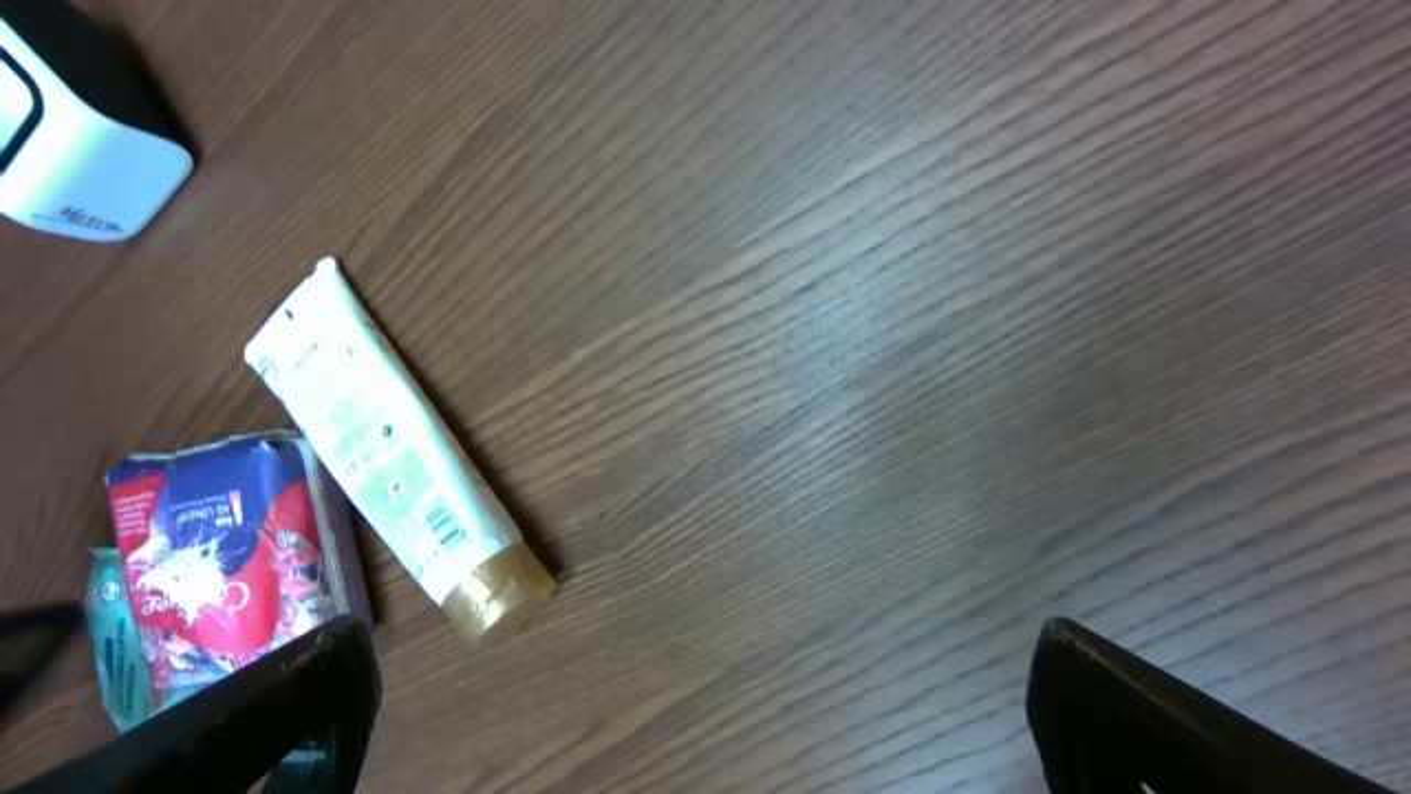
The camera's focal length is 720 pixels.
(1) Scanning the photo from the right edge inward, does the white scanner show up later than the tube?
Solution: yes
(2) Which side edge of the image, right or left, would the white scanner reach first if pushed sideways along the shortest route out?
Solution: left
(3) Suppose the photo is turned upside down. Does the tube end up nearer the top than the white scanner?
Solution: yes
